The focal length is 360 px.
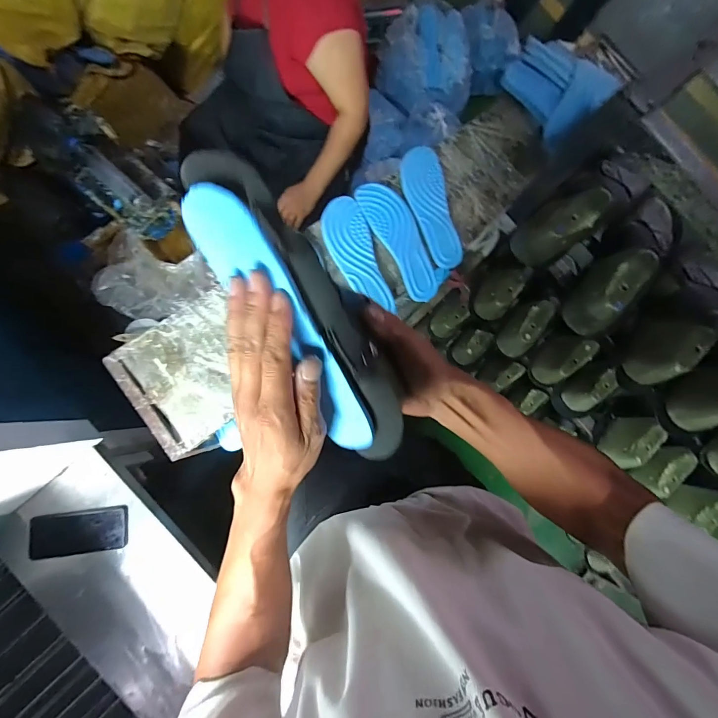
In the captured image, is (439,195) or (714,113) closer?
(714,113)

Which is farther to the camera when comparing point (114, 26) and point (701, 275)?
point (114, 26)

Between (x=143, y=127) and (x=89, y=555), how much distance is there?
4.346 ft

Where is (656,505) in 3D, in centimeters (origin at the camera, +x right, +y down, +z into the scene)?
(24.4, 12.0, 29.5)

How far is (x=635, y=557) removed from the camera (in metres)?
0.293

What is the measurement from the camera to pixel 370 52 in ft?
4.758

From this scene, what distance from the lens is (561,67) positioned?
0.693 m

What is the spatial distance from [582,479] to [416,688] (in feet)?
0.759

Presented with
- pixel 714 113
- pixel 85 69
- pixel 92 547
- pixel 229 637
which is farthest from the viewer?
pixel 85 69

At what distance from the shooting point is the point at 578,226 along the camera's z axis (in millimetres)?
484

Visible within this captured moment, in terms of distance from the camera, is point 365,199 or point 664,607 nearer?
point 664,607

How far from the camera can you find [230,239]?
0.884 ft

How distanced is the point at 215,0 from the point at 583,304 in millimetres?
1742

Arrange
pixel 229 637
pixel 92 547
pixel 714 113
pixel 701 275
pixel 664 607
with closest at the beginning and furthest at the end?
pixel 664 607
pixel 229 637
pixel 714 113
pixel 701 275
pixel 92 547

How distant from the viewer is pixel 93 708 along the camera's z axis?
81.7 cm

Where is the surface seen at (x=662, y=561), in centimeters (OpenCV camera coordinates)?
(23.1, 15.4, 27.4)

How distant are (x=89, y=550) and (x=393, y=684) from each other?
0.682 metres

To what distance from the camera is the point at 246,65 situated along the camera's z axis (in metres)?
0.921

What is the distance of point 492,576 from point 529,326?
20.21 inches

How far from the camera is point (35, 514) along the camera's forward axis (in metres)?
0.680

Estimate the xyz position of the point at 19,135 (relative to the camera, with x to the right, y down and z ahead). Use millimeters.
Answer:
(-824, -542, 875)

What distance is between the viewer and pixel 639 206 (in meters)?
0.553

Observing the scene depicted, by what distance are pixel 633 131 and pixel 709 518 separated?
0.756m
